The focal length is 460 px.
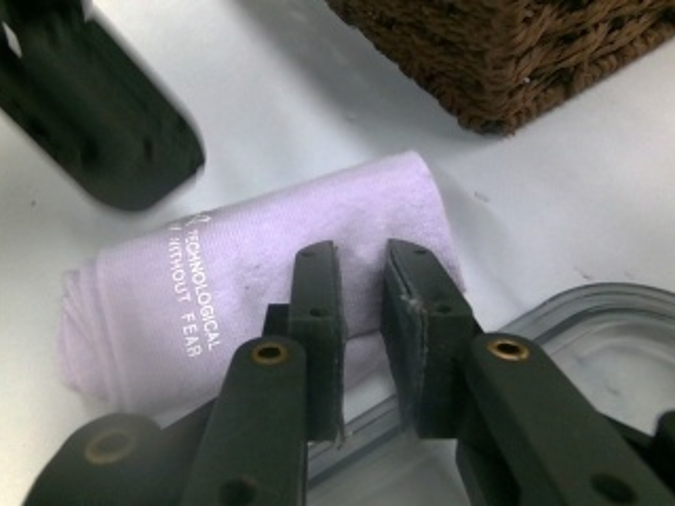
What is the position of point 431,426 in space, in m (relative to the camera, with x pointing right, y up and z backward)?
(0.015, -0.028, -0.074)

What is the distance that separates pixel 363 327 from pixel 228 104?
0.12 meters

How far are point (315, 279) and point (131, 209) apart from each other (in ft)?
0.16

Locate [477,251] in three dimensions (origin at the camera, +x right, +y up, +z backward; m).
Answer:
(0.039, 0.000, -0.129)

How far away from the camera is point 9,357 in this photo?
132 mm

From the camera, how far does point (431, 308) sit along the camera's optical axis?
7.2cm

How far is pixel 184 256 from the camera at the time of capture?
107 mm

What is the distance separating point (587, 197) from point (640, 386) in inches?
2.11

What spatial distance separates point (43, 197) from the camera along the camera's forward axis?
0.535 ft

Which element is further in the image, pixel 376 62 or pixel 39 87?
pixel 376 62

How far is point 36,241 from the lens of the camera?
0.502ft

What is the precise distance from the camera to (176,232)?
0.362ft

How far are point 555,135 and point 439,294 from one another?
0.10 meters

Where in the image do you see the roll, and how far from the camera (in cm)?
(233, 306), 9.3 cm

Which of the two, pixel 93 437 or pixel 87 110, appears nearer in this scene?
pixel 93 437

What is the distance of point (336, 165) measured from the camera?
0.498 feet

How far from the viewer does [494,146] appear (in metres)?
0.15

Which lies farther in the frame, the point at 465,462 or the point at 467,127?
the point at 467,127
